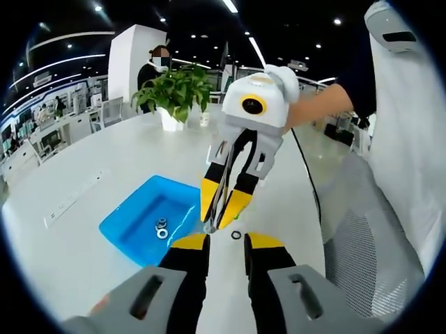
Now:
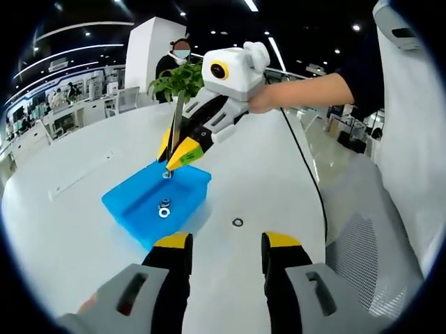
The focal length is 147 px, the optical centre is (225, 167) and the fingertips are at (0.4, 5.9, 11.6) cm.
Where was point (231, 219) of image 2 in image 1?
[230, 232]
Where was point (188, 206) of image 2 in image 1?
[185, 224]
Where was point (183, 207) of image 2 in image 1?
[180, 225]
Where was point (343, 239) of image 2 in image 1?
[338, 236]
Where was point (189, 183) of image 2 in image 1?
[183, 200]
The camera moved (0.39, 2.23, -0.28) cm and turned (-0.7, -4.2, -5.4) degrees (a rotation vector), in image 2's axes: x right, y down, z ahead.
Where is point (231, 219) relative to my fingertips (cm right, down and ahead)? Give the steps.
Match in image 1: (230, 232)
Lens distortion: too large to triangulate
Depth ≈ 24.5 cm
Right of the camera ≈ 1.0 cm
Down from the camera ≈ 9.1 cm
From the fingertips = (right, down, depth) - fingertips = (1.0, 9.1, 24.5) - (0.4, 5.9, 11.6) = (0.6, 3.2, 12.9) cm
Between the fingers? no
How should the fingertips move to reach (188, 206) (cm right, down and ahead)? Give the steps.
Match in image 1: (185, 224)
Lens distortion: too large to triangulate
Depth ≈ 22.1 cm
Right of the camera ≈ -5.9 cm
Down from the camera ≈ 6.1 cm
From the fingertips = (right, down, depth) - fingertips = (-5.9, 6.1, 22.1) - (0.4, 5.9, 11.6) = (-6.3, 0.2, 10.5) cm
Between the fingers? no
